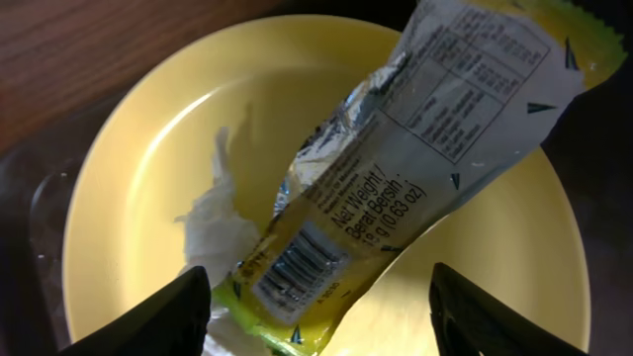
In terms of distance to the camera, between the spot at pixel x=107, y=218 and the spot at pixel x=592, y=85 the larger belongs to the spot at pixel x=107, y=218.
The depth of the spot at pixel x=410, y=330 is 12.1cm.
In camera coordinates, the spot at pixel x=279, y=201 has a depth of 10.1cm.
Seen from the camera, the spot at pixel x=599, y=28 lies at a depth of 7.9cm.
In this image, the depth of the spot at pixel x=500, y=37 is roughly 7.9cm.
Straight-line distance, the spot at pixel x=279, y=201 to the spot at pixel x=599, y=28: 9.6cm.
